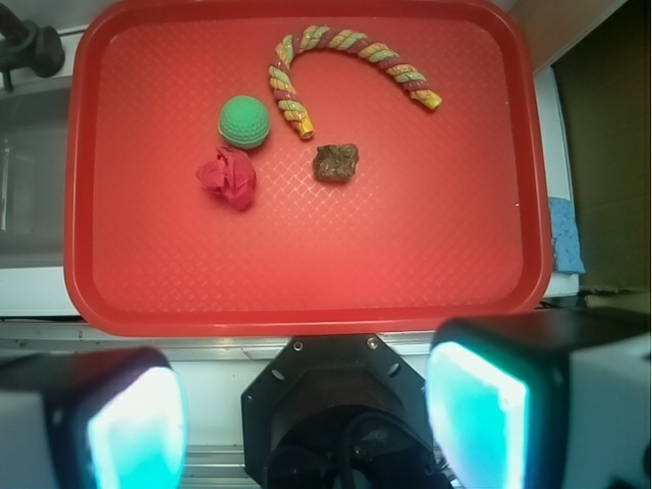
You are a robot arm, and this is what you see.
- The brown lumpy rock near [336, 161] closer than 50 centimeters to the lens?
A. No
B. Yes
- B.
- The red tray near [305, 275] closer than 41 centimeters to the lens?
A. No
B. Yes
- B.
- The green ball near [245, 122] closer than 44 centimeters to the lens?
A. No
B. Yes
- B.
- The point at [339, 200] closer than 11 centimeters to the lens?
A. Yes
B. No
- B.
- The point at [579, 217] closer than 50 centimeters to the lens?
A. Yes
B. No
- A.
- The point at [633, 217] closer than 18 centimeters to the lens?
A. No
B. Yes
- A.
